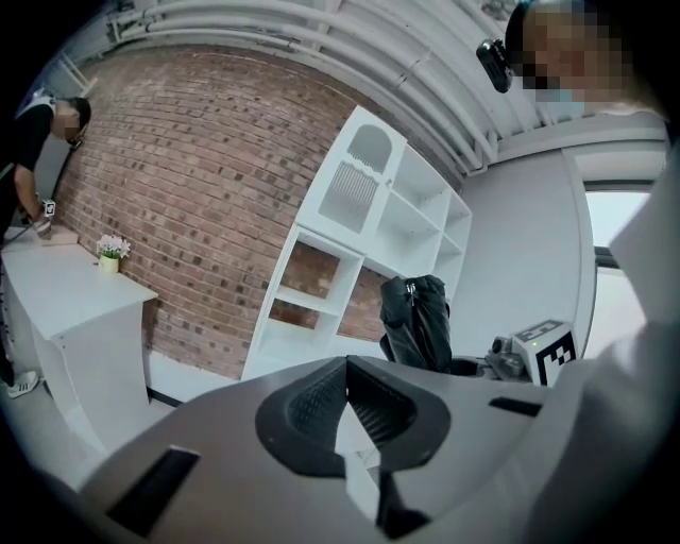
excess range of the surface at (221, 224) relative to the surface at (406, 349) (millimetres): 509
the surface at (477, 312) distance from viewpoint (millimetres): 946
viewer distance to the surface at (461, 179) (millimetres): 1282
the surface at (464, 148) z-depth (millimetres): 876
the surface at (258, 206) camera depth (millimetres): 710
the surface at (265, 363) distance from viewpoint (millimetres): 475
the surface at (464, 148) to the surface at (406, 349) dist (millimetres): 1574
direct distance the surface at (265, 363)–the surface at (477, 312) (millimetres): 1350
